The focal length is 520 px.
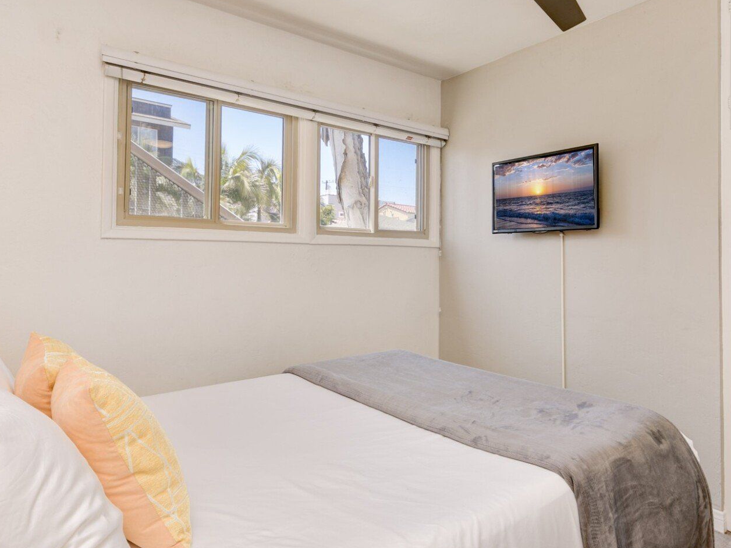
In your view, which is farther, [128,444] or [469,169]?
[469,169]

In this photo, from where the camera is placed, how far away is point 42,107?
2687 mm

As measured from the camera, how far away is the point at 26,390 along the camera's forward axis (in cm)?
132

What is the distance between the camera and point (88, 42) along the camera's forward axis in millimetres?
2785

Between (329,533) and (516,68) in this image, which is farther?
(516,68)

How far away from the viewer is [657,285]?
2730mm

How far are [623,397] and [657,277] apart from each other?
722 millimetres

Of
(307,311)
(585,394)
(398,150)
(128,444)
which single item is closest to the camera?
(128,444)

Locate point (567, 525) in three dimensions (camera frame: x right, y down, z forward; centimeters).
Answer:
(54, 66, 133)

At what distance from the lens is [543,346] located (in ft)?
11.0

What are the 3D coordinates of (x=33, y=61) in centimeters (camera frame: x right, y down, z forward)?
(-158, -102, 266)

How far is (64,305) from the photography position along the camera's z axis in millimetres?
2740

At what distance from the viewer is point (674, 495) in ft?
5.06

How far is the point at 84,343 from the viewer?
110 inches

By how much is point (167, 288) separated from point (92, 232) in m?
0.46

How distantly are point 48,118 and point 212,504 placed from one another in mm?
2238

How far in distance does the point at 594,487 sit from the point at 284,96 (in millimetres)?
2803

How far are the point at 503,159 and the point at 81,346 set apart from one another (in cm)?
284

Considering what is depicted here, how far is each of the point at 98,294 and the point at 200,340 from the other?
0.59 metres

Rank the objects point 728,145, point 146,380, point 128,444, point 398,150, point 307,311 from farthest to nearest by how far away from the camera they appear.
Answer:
point 398,150 → point 307,311 → point 146,380 → point 728,145 → point 128,444

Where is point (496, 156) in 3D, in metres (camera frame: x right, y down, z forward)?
(0.97, -0.85, 3.70)

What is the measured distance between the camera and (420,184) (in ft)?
13.9

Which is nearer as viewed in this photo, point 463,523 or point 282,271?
point 463,523
